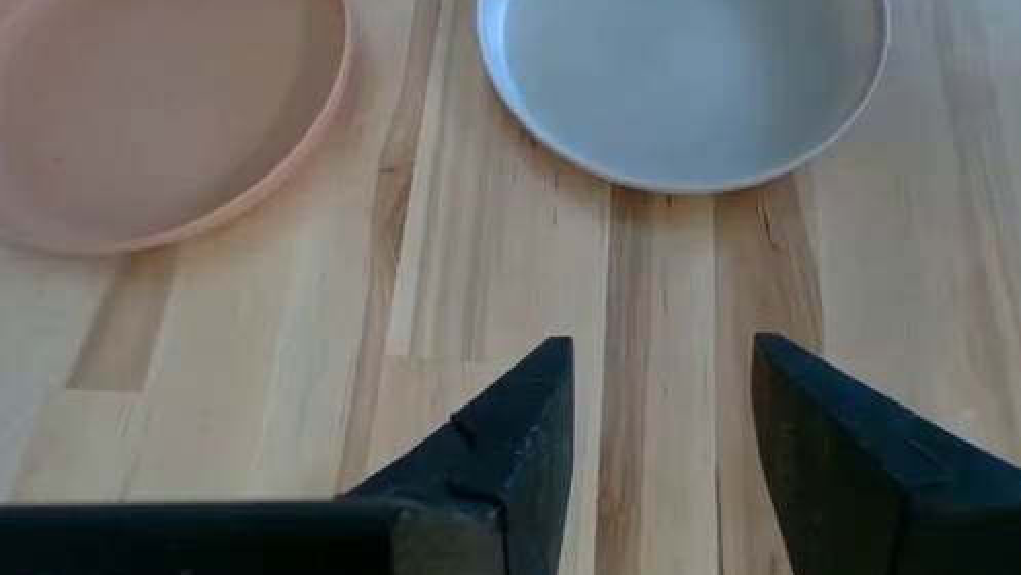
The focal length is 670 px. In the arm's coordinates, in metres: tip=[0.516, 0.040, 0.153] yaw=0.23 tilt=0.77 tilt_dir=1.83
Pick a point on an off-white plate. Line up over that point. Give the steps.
Off-white plate: pixel (685, 29)
Going straight down, the gripper lands at: (642, 462)
Offset right in the image ≈ 0.024 m
Offset up in the image ≈ 0.198 m
Image right, in the arm's axes = (cos(yaw), sin(yaw)) = (cos(0.23), sin(0.23)) = (0.974, 0.228)
Image up, in the arm's axes = (-sin(yaw), cos(yaw)) = (-0.228, 0.974)
Move = offset right × image right + offset up × image up = 0.024 × (0.974, 0.228) + 0.198 × (-0.228, 0.974) = (-0.022, 0.198) m
Goal = tip + move = (0.516, 0.040) + (-0.022, 0.198) = (0.494, 0.238) m
Distance to move = √((-0.022)² + 0.198²) = 0.199 m
Lined up to begin with (within 0.02 m)? 0.199 ≥ 0.02, so no
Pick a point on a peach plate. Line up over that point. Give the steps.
Peach plate: pixel (130, 68)
Going straight down, the gripper lands at: (642, 462)
Offset right in the image ≈ -0.241 m
Offset up in the image ≈ 0.177 m
Image right, in the arm's axes = (cos(yaw), sin(yaw)) = (cos(0.23), sin(0.23)) = (0.974, 0.228)
Image up, in the arm's axes = (-sin(yaw), cos(yaw)) = (-0.228, 0.974)
Move = offset right × image right + offset up × image up = -0.241 × (0.974, 0.228) + 0.177 × (-0.228, 0.974) = (-0.275, 0.117) m
Goal = tip + move = (0.516, 0.040) + (-0.275, 0.117) = (0.241, 0.157) m
Distance to move = √((-0.275)² + 0.117²) = 0.299 m
Lined up to begin with (within 0.02 m)? 0.299 ≥ 0.02, so no
